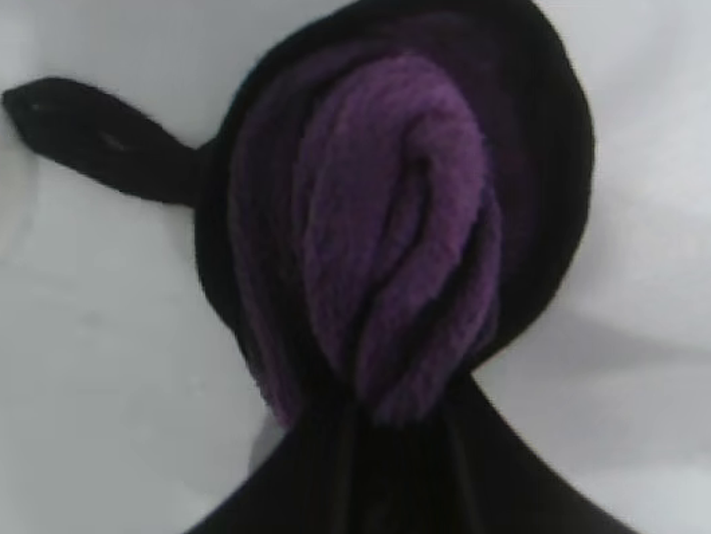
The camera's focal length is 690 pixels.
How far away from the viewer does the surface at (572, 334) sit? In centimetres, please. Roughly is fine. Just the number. 15
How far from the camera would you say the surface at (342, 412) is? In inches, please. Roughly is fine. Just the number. 4
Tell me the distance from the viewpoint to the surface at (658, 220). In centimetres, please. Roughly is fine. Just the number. 14
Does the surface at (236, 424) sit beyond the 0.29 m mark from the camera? No.
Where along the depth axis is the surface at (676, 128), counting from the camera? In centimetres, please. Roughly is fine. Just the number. 14
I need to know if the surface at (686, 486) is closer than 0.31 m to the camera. Yes.
